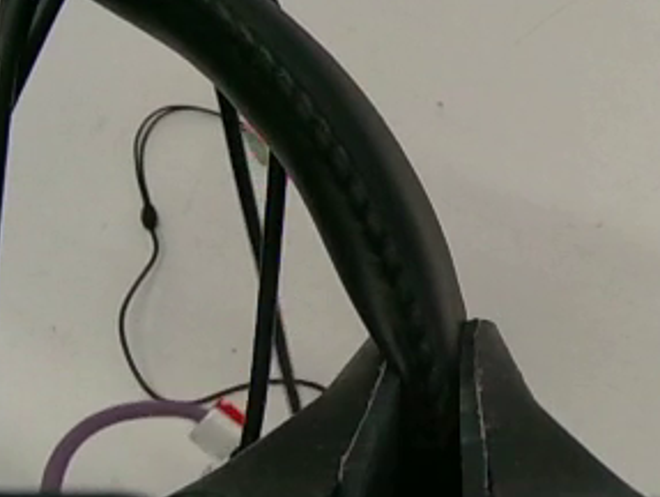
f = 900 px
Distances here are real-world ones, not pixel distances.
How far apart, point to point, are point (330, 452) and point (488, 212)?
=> about 515 mm
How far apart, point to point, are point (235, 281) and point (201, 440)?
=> about 111 mm
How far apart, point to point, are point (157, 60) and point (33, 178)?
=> about 133 mm
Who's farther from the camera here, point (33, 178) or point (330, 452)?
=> point (33, 178)
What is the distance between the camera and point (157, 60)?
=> about 759 mm
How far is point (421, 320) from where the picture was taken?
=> about 114 mm
